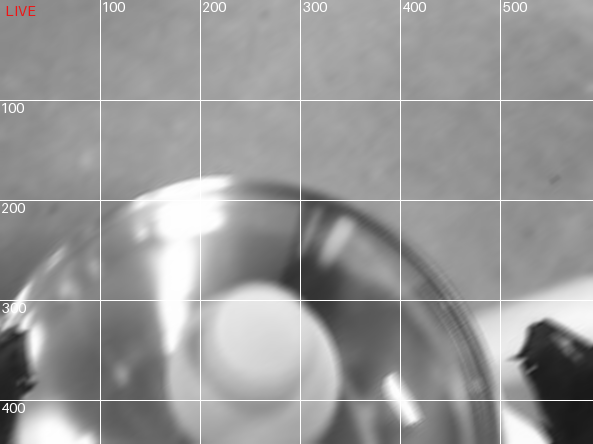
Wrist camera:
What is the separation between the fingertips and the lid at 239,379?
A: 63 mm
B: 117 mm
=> A
